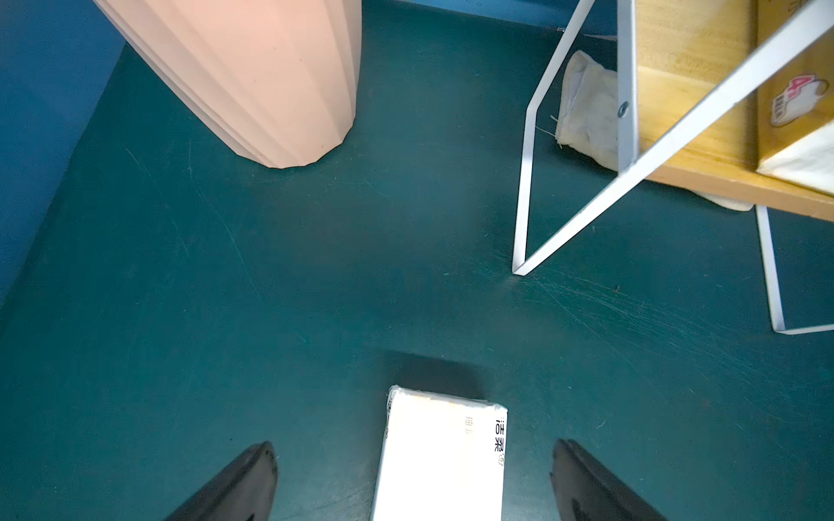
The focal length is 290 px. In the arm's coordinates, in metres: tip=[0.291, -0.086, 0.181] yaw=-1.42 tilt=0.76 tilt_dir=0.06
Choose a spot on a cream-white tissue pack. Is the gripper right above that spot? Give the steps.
Cream-white tissue pack: pixel (441, 461)
Where the gripper would land: (398, 397)
Error right in the image ~ 0.031 m
Error up in the image ~ -0.039 m
Image right, in the arm's axes = (cos(yaw), sin(yaw)) = (cos(-1.42), sin(-1.42)) = (0.150, -0.989)
Image up, in the arm's axes = (-sin(yaw), cos(yaw)) = (0.989, 0.150)
Move = error right * image right + error up * image up = 0.031 * (0.150, -0.989) + (-0.039) * (0.989, 0.150) = (-0.034, -0.037) m
Goal = tip + move = (0.291, -0.086) + (-0.034, -0.037) = (0.257, -0.123) m
Length of the move = sqrt((-0.034)**2 + (-0.037)**2) = 0.050 m
Lined up (within 0.02 m)? 0.050 >= 0.02, so no
